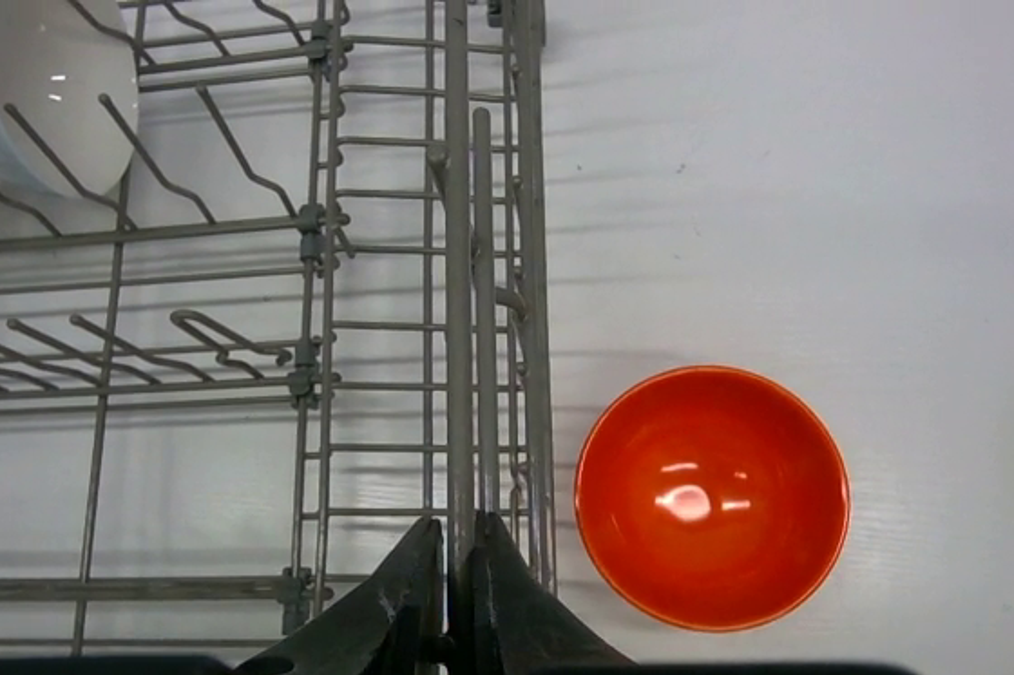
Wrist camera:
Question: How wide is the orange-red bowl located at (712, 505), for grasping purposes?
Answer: Looks like 11.1 centimetres.

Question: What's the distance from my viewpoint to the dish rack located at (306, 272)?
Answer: Close to 36.3 centimetres.

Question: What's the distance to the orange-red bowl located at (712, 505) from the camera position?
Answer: Close to 32.3 centimetres.

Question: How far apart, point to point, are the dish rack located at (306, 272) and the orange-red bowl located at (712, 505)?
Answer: My estimate is 22.8 centimetres.

